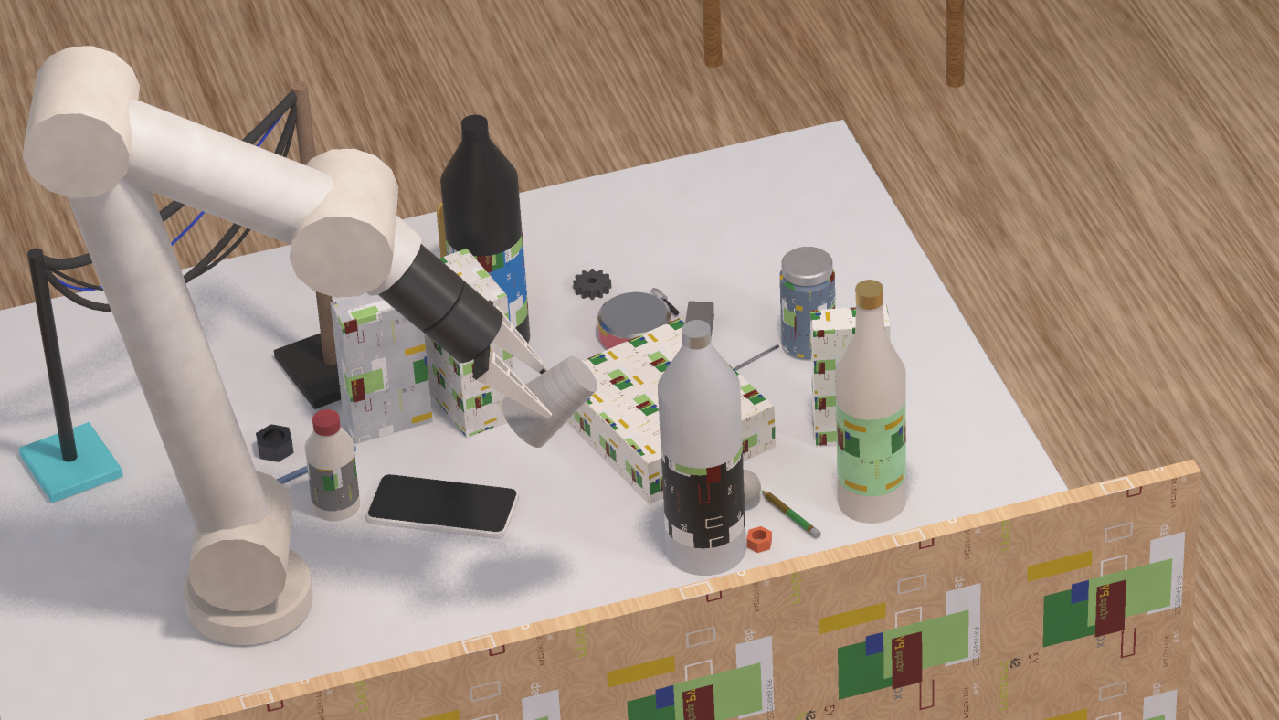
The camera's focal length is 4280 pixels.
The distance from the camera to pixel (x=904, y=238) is 16.7 ft.
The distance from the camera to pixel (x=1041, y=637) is 14.5 ft.
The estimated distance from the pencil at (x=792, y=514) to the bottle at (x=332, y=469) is 1.7 ft.
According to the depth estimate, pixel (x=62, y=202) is 21.2 ft from the camera.
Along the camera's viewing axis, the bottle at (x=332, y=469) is 15.4 ft out.
